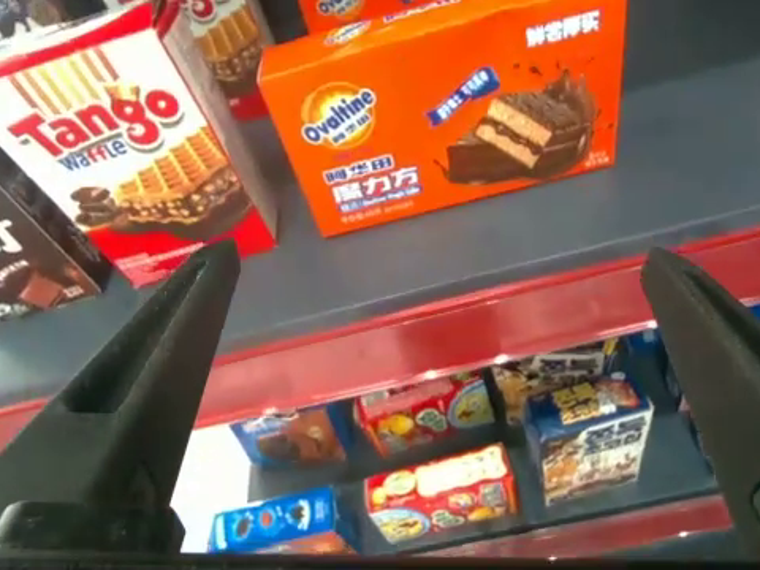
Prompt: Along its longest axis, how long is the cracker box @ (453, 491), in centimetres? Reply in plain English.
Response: I make the cracker box @ (453, 491) about 15.3cm.

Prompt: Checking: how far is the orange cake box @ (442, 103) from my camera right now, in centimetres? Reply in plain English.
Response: Estimated at 25.7cm.

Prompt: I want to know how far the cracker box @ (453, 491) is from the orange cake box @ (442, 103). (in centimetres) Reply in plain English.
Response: My estimate is 40.4cm.

